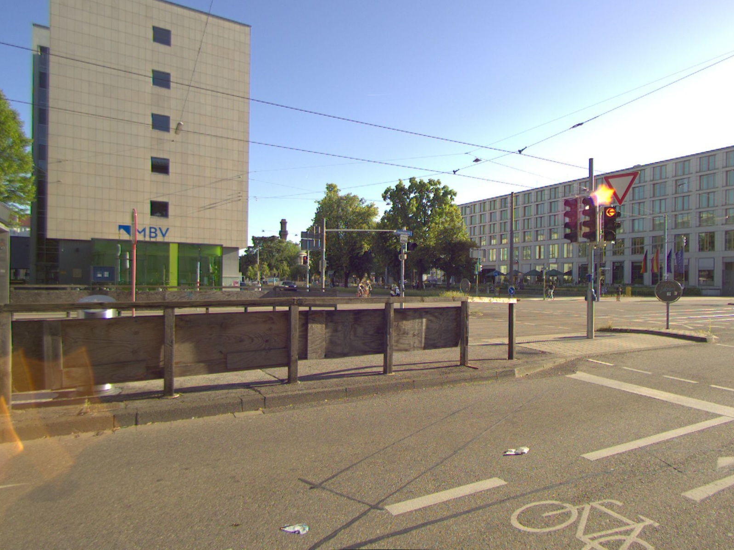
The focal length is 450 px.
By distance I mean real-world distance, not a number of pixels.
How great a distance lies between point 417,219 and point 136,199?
39755 millimetres

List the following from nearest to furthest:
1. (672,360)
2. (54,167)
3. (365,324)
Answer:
(365,324), (672,360), (54,167)

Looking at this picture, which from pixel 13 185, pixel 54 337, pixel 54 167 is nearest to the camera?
pixel 54 337

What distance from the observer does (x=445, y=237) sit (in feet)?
193

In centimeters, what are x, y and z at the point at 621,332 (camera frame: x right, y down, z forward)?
(664, 145, 1150)

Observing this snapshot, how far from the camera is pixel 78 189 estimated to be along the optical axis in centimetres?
3400

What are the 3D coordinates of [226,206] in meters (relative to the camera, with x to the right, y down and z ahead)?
(-11.84, -5.62, 38.89)

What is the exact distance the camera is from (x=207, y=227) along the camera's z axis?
3815cm

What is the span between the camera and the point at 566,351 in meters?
8.66

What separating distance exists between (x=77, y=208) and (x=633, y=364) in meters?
37.3

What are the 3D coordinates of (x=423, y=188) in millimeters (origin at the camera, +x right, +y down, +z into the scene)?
(8368, -12289, 66186)

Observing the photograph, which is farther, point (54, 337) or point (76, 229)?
point (76, 229)

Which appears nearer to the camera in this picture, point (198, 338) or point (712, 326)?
point (198, 338)

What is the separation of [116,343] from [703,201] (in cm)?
9054

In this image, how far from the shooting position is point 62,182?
33569 millimetres

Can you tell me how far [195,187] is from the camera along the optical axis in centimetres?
3775

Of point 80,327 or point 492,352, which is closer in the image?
point 80,327

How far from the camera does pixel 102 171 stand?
1367 inches

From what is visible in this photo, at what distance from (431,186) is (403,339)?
61952mm

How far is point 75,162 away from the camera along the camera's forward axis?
33927 mm

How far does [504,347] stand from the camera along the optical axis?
318 inches

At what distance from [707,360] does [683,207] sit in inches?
3276

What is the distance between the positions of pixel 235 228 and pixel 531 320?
29364 mm
